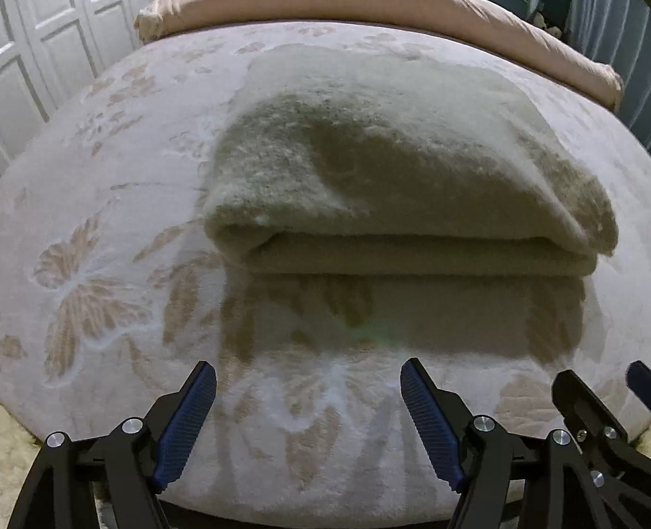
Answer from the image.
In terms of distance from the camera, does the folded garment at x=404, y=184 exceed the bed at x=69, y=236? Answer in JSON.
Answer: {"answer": false}
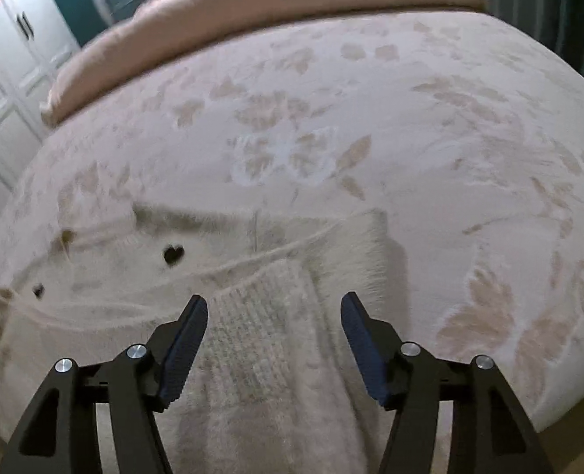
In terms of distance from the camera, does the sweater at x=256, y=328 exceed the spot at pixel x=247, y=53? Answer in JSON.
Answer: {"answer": false}
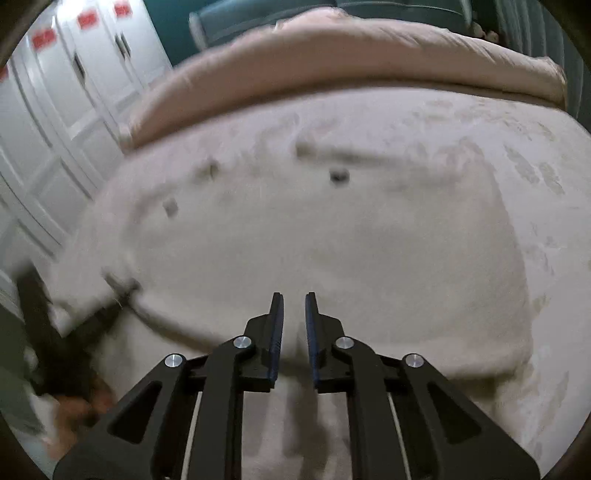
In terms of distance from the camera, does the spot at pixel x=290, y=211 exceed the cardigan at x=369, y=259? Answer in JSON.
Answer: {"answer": true}
